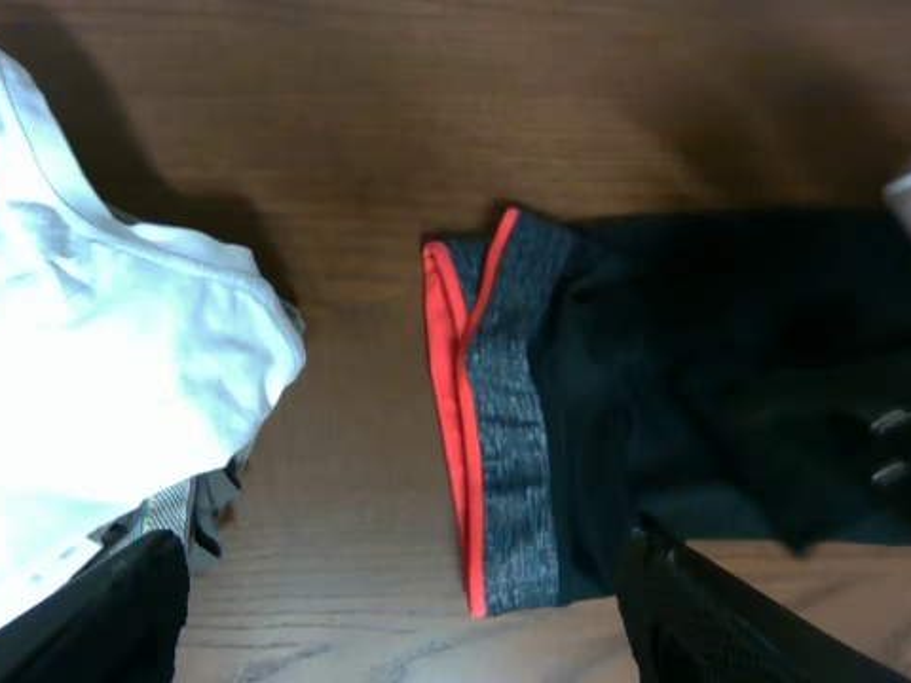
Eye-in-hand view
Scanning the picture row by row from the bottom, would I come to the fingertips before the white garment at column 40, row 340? Yep.
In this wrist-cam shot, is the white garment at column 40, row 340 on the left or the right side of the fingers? Left.
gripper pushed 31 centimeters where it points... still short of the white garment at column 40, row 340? Nope.
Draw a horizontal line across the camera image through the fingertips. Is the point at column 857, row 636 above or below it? Below.
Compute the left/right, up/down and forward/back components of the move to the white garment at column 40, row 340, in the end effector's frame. 14.0 centimeters left, 3.2 centimeters down, 14.2 centimeters forward.
